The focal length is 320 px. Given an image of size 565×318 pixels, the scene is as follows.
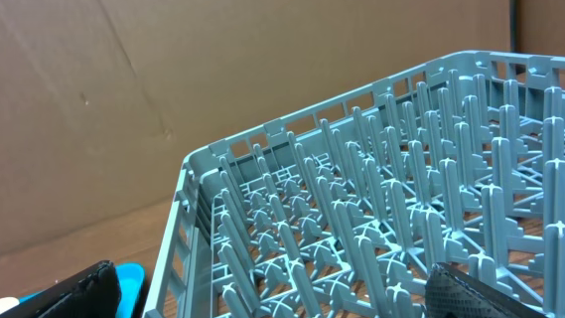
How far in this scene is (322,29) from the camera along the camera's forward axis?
559mm

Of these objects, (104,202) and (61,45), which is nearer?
(61,45)

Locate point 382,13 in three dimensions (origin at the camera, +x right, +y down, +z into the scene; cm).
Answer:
(17.4, -25.3, 56.5)

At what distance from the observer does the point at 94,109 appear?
0.549 m

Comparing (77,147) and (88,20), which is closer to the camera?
(88,20)

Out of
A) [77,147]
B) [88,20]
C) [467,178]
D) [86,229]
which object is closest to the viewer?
[467,178]

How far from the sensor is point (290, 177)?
1.709ft

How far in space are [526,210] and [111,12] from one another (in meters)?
0.610

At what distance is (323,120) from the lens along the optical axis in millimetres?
493

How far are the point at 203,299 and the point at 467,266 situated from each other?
0.828 ft

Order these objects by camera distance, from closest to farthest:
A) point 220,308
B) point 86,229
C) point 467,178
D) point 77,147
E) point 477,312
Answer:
point 477,312, point 220,308, point 467,178, point 77,147, point 86,229

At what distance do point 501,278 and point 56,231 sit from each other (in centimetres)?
73.4

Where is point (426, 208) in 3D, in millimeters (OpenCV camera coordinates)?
(163, 56, 370)

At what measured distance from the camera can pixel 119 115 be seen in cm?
56.0

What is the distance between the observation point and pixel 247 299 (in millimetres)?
308

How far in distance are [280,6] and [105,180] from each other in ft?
1.481

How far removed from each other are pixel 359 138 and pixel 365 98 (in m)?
0.085

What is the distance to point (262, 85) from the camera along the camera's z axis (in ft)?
1.907

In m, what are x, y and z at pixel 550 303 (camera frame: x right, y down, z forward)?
(0.184, 0.100, 0.226)

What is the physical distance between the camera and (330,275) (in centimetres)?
31.9

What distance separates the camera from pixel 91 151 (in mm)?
577

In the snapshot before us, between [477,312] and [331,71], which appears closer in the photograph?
[477,312]

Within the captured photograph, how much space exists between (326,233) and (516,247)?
0.605 ft
